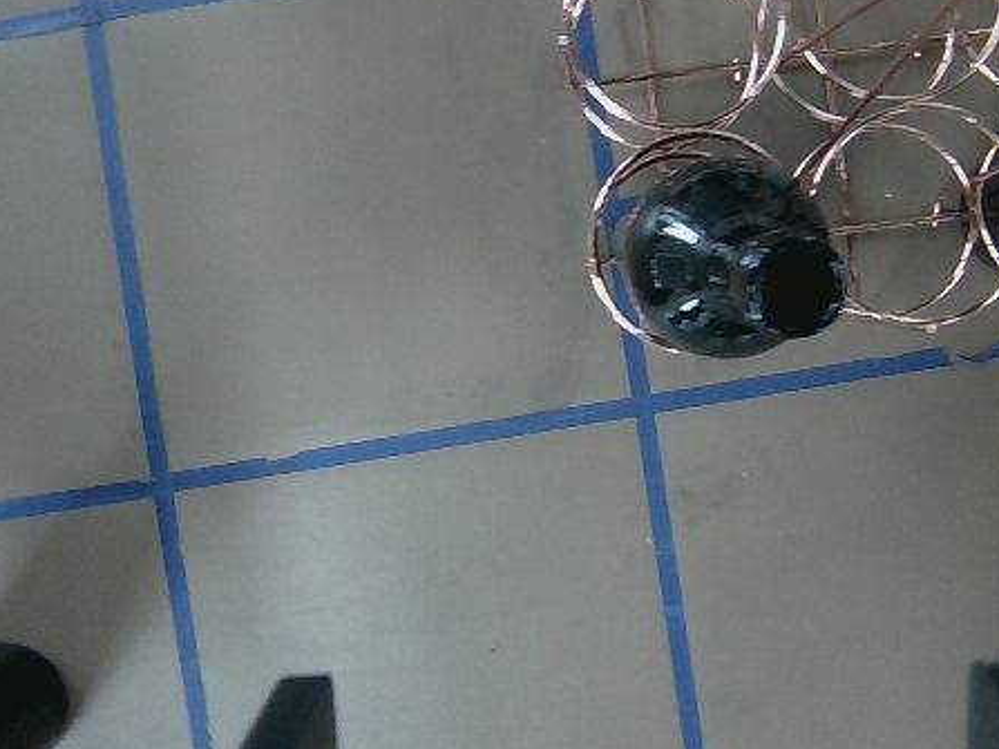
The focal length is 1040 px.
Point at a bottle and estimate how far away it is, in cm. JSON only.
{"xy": [734, 269], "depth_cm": 28.3}
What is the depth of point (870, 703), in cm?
51.9
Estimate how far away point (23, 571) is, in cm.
52.3
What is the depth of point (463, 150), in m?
0.518
